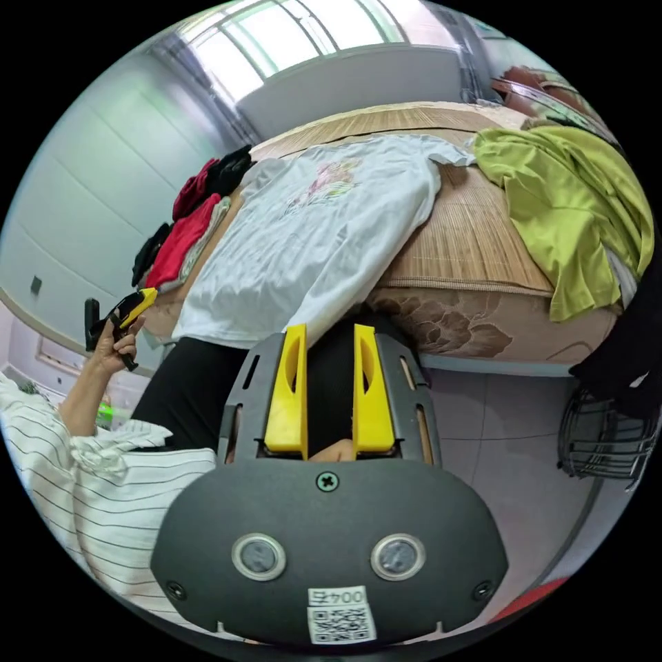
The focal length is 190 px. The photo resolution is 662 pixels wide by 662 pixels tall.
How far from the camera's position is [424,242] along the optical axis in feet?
0.93

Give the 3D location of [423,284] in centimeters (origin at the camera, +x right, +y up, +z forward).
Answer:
(13.5, 7.7, 26.0)

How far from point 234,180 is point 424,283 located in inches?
44.25

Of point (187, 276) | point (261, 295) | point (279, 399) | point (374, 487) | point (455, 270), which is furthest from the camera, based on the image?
point (187, 276)

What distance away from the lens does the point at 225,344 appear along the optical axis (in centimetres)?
38.0

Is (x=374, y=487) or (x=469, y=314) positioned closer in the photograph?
(x=374, y=487)

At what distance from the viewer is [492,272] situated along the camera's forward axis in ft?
0.74

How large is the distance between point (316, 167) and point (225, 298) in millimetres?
555

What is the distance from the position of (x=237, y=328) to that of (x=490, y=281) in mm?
473

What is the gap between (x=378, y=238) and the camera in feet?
0.89

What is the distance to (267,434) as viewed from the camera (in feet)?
0.20

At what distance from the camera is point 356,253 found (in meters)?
0.28

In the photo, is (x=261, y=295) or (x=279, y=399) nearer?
(x=279, y=399)

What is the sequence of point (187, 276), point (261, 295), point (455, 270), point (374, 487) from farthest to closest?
point (187, 276) > point (261, 295) > point (455, 270) > point (374, 487)

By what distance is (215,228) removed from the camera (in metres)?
0.63

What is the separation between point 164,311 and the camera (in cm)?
60.6

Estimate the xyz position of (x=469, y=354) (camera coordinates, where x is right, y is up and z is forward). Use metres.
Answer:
(0.271, -0.035, 0.323)

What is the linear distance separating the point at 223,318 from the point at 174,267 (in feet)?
1.40

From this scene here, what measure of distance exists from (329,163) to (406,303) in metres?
0.59

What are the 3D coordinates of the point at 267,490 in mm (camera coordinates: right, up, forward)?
(-18, -43, 42)

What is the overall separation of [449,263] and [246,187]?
30.03 inches

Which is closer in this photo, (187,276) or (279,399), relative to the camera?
(279,399)

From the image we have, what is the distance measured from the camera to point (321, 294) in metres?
0.28
